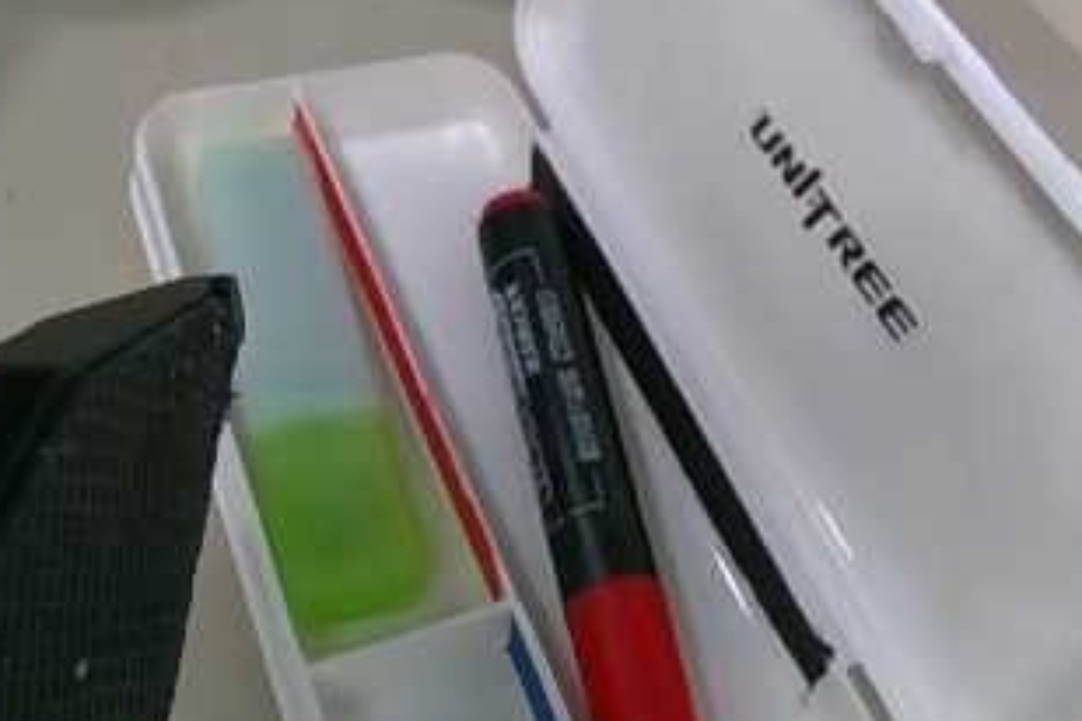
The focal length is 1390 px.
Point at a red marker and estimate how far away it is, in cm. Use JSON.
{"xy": [597, 533], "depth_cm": 24.3}
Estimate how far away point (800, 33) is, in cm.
24.9
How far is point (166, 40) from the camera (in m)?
0.332
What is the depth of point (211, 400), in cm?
9.3
